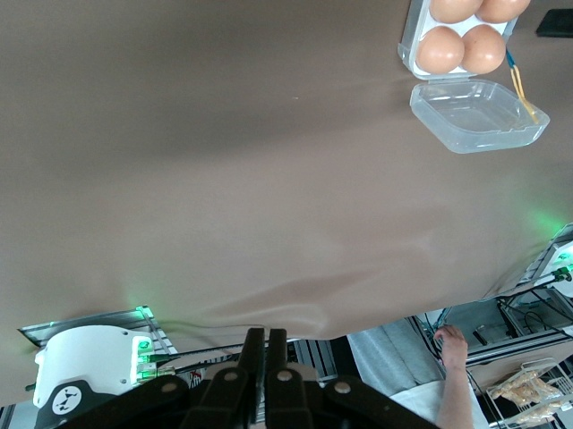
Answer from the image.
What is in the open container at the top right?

There are brown eggs in it.

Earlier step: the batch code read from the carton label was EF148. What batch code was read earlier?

The batch code read earlier was EF148.

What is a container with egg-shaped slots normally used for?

It is normally used to store and carry eggs without breaking them.

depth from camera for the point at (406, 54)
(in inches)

13.6

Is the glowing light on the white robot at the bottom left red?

No, the glowing light on that white robot is green.

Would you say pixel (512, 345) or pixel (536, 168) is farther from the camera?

pixel (512, 345)

